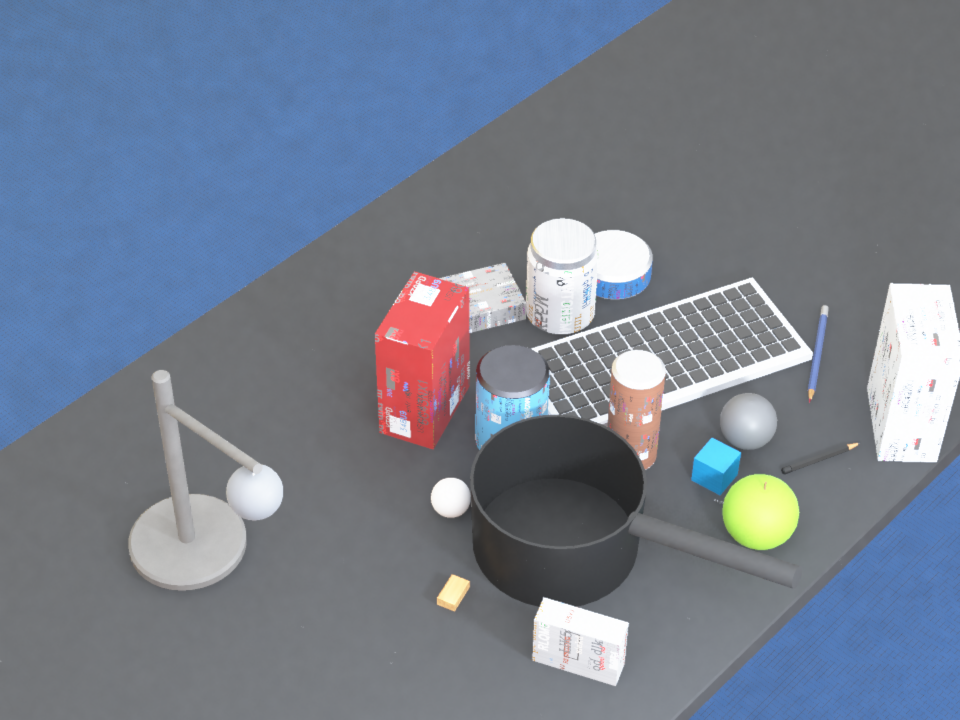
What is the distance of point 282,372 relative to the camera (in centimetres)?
208.3

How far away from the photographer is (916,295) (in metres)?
1.947

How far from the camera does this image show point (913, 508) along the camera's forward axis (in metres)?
3.156

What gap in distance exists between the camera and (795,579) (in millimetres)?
1746

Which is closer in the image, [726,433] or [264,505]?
[264,505]

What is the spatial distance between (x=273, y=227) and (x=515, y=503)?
177.0 centimetres

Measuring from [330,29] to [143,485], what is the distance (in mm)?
2244

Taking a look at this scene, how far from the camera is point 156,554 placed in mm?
1891

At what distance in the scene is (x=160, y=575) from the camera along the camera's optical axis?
6.145 ft

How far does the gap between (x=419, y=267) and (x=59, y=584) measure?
0.568m

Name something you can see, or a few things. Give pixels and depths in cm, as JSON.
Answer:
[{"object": "ball", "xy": [254, 493], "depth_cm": 166.2}, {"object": "keyboard", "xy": [687, 343], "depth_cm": 209.8}]

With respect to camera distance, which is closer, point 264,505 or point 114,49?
point 264,505

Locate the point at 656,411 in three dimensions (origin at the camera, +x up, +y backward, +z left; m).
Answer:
(-0.051, -1.927, -0.176)

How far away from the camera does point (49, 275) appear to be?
11.582 feet

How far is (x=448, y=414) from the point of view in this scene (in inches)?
79.63

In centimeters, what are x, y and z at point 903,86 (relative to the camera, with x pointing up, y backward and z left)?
(34.5, -243.7, -53.5)

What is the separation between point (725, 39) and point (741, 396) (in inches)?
27.15

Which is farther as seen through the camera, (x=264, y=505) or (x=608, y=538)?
(x=608, y=538)
